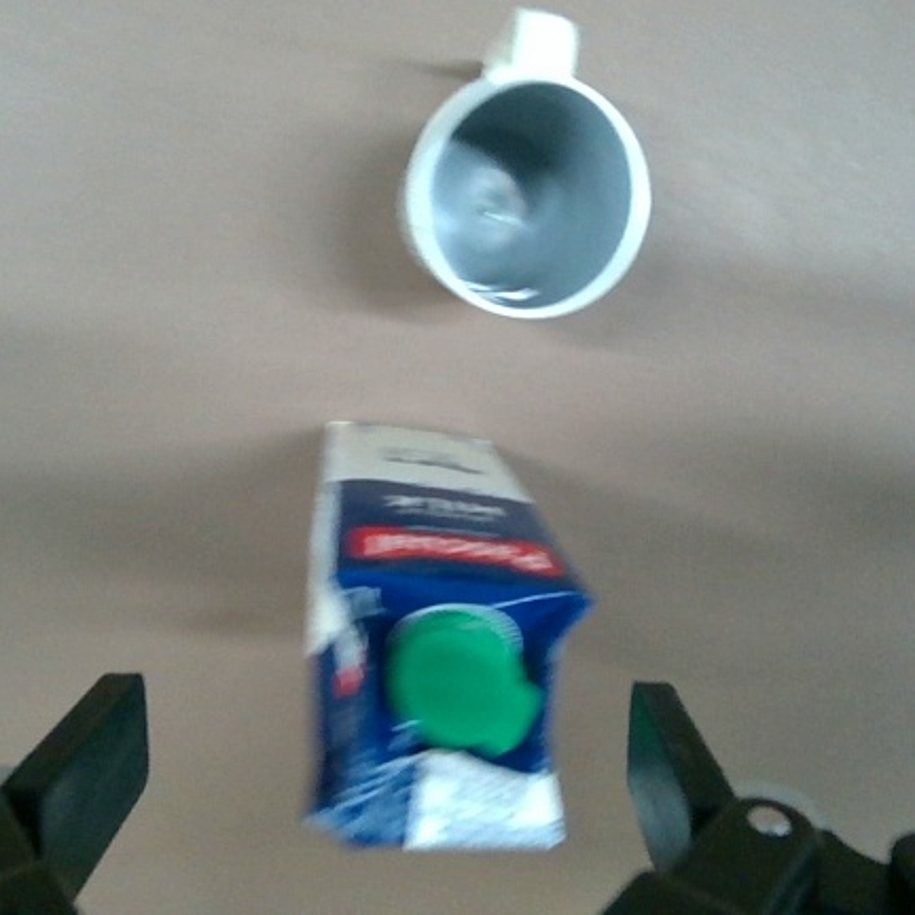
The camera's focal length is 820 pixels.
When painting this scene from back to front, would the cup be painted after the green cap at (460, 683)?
no
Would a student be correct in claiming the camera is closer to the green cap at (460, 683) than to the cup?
yes
